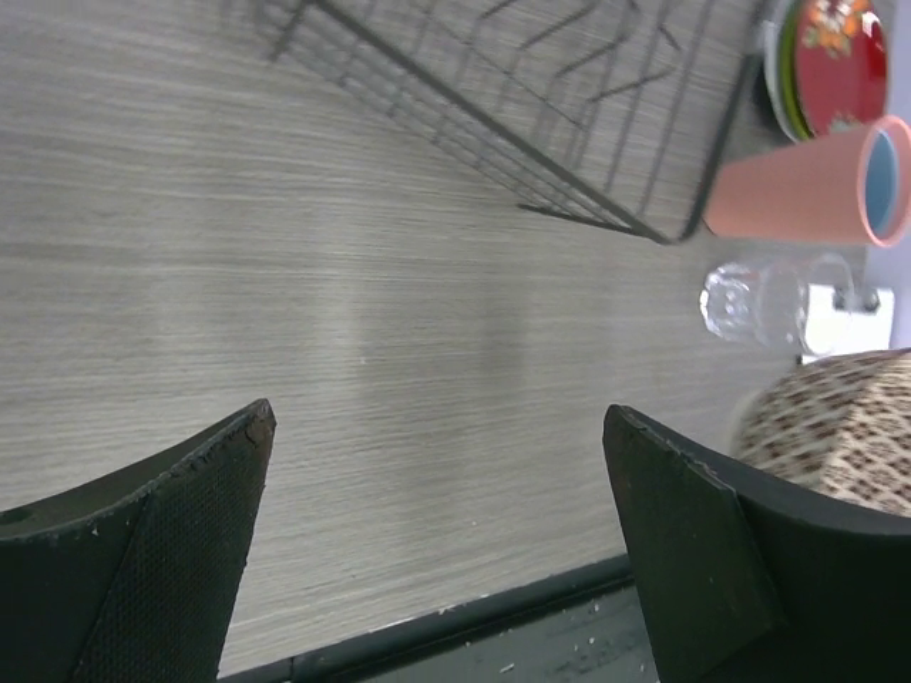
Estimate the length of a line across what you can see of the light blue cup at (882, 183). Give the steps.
Actual size ≈ 7.4 cm
Edges: (882, 131), (882, 238)
Apparent size = 238 − 131 = 107 px
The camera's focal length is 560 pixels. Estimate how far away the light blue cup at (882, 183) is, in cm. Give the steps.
Distance = focal length × actual size / apparent size = 560 × 7.4 / 107 = 38.7 cm
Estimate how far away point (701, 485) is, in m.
0.09
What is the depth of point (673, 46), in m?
0.44
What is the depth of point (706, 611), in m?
0.09
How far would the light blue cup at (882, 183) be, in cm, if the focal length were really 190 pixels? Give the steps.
Distance = focal length × actual size / apparent size = 190 × 7.4 / 107 = 13.1 cm
